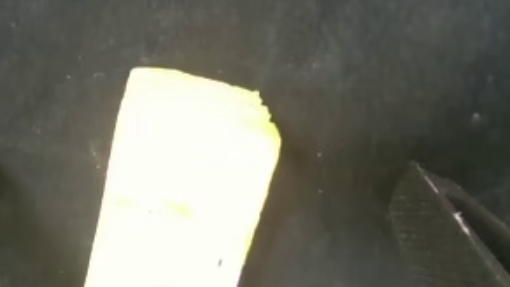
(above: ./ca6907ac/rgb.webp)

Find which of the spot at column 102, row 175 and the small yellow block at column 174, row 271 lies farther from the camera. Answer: spot at column 102, row 175
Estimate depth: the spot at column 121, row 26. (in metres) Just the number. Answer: 0.111
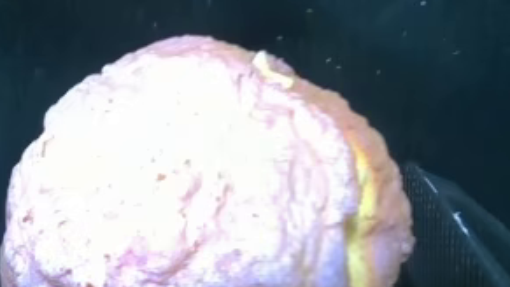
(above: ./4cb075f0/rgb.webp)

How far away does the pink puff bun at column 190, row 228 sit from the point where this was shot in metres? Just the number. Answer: 0.080
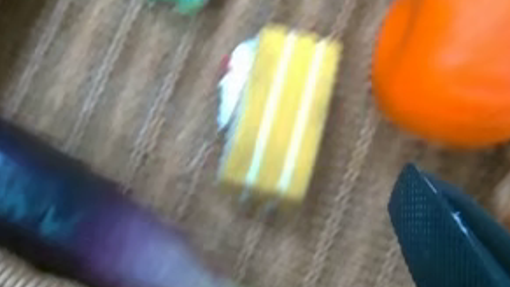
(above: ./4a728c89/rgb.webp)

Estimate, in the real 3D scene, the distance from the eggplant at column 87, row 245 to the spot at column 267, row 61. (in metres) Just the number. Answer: 0.097
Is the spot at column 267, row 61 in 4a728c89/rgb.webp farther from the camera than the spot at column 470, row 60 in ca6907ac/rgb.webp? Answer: yep
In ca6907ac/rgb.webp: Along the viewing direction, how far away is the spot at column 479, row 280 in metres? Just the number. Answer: 0.100
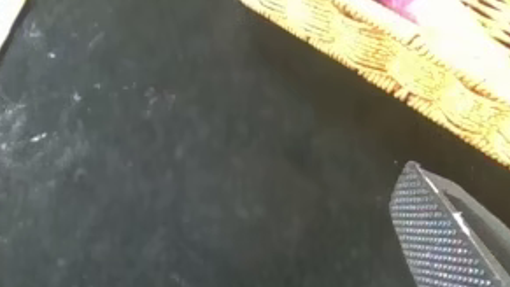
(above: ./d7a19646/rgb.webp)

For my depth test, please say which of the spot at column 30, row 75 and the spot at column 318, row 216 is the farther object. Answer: spot at column 30, row 75
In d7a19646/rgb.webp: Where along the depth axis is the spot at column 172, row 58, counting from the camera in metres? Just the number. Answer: 0.351
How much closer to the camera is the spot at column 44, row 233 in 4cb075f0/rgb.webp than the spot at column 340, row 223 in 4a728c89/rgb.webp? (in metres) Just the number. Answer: 0.168
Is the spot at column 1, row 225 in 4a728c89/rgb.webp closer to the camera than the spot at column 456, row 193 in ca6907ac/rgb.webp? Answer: nope
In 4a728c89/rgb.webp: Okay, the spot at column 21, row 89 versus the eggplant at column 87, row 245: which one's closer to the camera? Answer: eggplant at column 87, row 245
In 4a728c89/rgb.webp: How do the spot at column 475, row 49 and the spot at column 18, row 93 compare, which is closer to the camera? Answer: spot at column 475, row 49
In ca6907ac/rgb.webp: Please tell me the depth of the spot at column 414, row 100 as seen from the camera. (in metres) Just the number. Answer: 0.124
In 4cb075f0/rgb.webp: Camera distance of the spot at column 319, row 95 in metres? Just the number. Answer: 0.102
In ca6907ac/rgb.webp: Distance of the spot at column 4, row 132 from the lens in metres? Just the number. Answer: 0.115
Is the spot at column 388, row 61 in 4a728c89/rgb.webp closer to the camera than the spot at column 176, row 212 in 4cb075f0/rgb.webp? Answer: nope
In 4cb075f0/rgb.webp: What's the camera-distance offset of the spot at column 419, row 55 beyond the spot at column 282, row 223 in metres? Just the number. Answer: 0.060
